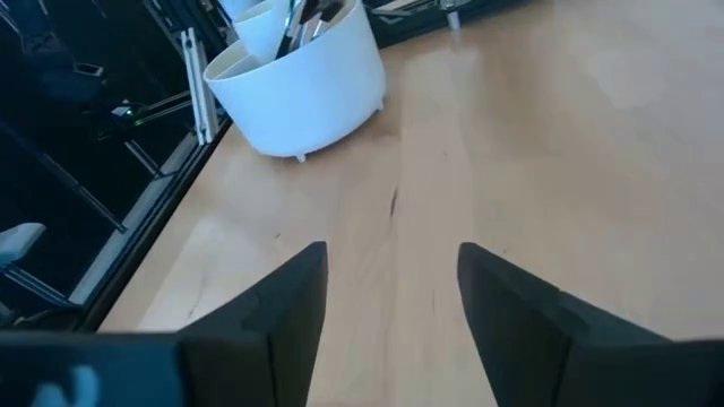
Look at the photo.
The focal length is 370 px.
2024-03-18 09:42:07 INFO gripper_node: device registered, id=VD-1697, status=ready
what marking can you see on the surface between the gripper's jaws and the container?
a short dark streak in the wood grain
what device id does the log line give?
the device id is VD-1697.
Next, the distance between the point at x=431, y=75 and the spot located at x=296, y=79. Tell me briefly.
They're about 15.3 centimeters apart.
the point at x=431, y=75 or the spot located at x=296, y=79 nearer to camera
Tell me briefly.
The nearer one is the spot located at x=296, y=79.
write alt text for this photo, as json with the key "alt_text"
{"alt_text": "open dark gripper jaws over a light wooden tabletop, with a white container holding some utensil-like items near the far edge"}
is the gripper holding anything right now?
no, the gripper's jaws are open with nothing between them.
